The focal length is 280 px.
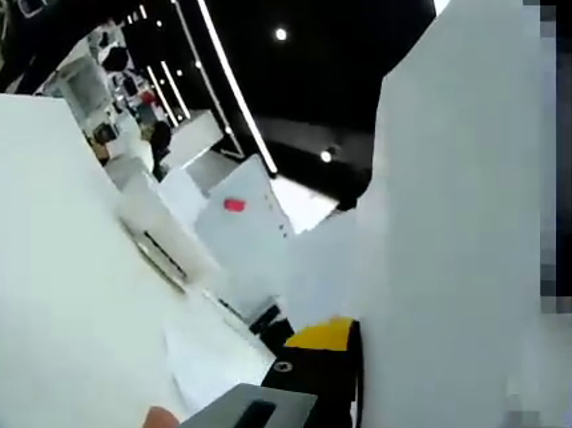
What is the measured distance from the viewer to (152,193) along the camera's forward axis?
29.19 inches

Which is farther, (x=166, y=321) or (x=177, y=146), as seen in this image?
(x=177, y=146)

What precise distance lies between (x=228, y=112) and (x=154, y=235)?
463.2 cm

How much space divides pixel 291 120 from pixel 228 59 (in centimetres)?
141.3

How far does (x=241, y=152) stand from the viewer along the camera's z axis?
18.249 feet

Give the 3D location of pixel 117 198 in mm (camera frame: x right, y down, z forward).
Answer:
(-604, -38, 863)

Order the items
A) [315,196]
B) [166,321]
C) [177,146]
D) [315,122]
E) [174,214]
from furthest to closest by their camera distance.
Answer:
[177,146], [315,196], [315,122], [174,214], [166,321]

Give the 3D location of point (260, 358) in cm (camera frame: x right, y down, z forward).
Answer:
(-13.2, 57.9, 103.0)

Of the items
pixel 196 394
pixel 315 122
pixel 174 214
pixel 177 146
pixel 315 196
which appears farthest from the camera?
pixel 177 146

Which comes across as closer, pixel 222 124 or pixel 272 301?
pixel 272 301

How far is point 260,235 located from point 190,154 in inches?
176.98

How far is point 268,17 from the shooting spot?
2.719 meters

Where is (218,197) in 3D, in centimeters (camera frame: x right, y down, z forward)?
(-31.5, -7.2, 127.9)

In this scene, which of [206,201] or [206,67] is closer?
[206,201]

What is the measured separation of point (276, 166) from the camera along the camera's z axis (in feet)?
16.016

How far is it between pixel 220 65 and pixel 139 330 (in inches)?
186.21

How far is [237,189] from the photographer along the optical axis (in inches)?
52.18

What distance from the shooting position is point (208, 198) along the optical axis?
1243 mm

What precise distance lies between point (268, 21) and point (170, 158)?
3375 millimetres

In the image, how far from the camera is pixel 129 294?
44.0 centimetres

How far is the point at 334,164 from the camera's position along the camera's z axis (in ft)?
11.747

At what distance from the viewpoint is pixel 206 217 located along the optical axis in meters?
1.281

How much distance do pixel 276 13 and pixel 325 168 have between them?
213.8cm
